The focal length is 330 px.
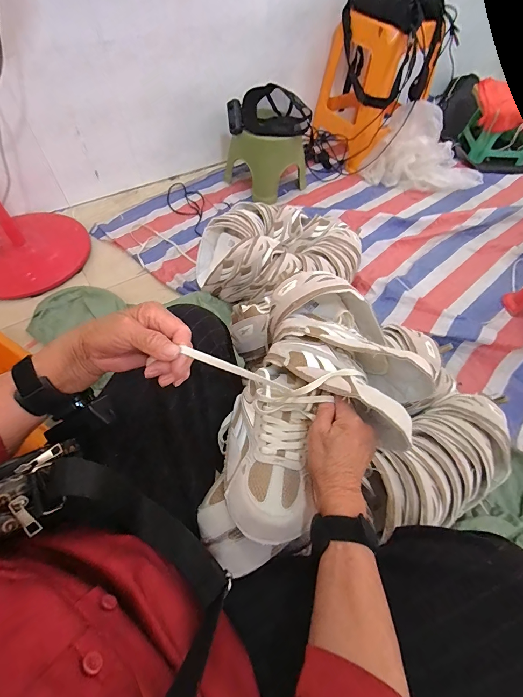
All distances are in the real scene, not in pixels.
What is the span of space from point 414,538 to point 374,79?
159.8 centimetres

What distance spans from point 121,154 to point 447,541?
162.2 cm

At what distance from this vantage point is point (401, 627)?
0.965 ft

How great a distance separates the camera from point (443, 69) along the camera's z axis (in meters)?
1.580

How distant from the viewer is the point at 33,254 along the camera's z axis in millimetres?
1174

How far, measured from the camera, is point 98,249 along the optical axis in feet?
3.981

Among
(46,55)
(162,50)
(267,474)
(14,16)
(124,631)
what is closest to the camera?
(124,631)

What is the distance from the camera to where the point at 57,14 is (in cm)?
100.0

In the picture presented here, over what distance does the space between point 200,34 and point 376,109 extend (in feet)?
2.393

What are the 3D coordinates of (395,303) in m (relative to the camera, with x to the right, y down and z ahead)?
(0.436, -0.146, 1.071)

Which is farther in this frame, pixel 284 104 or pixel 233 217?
pixel 284 104

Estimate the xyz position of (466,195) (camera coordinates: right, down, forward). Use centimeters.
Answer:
(87.4, -65.4, 140.8)

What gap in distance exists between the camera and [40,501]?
10.56 inches

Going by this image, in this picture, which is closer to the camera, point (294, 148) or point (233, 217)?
point (233, 217)

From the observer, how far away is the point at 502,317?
107.9cm

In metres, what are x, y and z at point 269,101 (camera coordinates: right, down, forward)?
(0.029, -0.915, 1.223)

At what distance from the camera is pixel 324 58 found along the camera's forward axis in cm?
137.8

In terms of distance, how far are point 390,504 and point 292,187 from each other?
1.356 m

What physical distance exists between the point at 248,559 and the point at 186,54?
1662mm

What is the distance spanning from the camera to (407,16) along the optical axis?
1130mm

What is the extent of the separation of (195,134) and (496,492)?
1656 millimetres

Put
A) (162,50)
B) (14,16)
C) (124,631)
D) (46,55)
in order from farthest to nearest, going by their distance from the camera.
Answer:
(162,50)
(46,55)
(14,16)
(124,631)

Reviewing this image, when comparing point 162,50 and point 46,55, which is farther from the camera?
point 162,50
